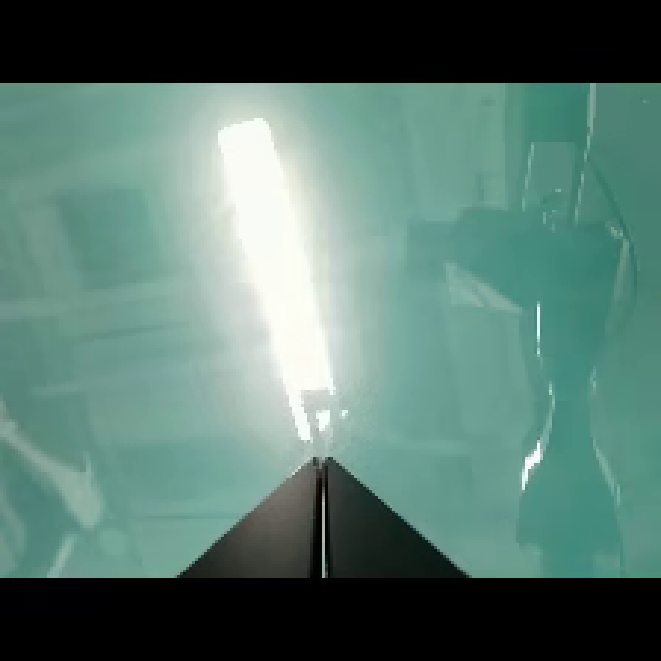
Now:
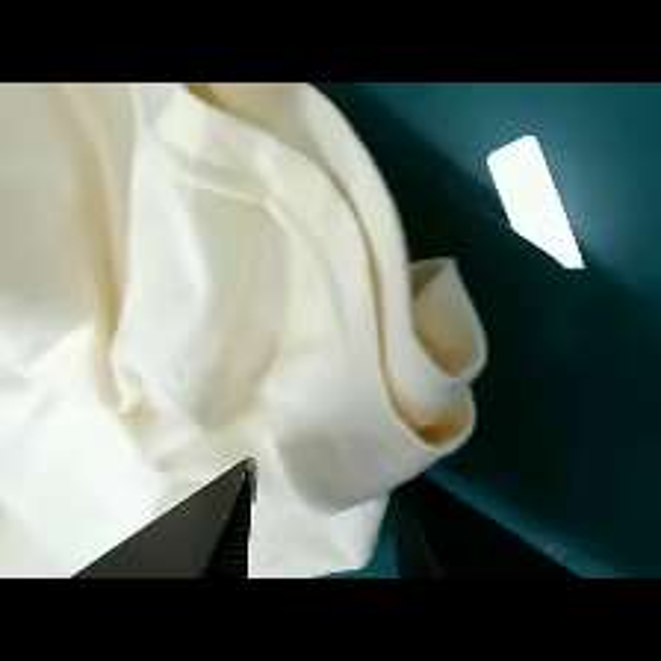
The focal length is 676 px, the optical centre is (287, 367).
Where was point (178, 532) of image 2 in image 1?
on the gripper
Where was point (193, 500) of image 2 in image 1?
on the gripper
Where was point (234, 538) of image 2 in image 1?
on the gripper
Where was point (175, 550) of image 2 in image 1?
on the gripper
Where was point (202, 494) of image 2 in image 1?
on the gripper
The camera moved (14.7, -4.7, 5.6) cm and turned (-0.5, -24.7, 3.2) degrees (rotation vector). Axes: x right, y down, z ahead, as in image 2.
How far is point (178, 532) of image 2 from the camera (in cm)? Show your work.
Same point in image 1: it moves with the camera, so can't triangulate
Depth ≈ 12.5 cm
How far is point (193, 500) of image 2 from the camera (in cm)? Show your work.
Same point in image 1: it moves with the camera, so can't triangulate
Depth ≈ 13.9 cm
